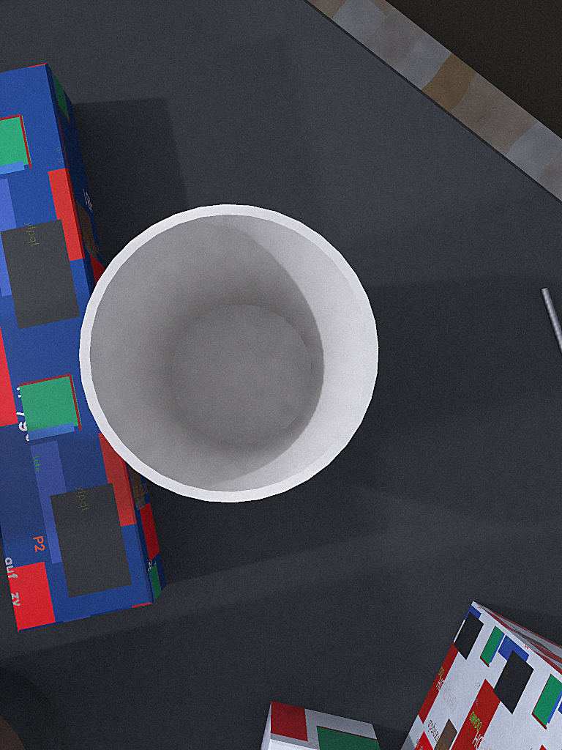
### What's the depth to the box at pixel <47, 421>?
30.3 centimeters

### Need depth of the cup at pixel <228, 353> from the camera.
34.0 centimeters

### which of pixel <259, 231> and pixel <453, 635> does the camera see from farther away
Pixel <453, 635>

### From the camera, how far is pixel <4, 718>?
29.6 centimeters

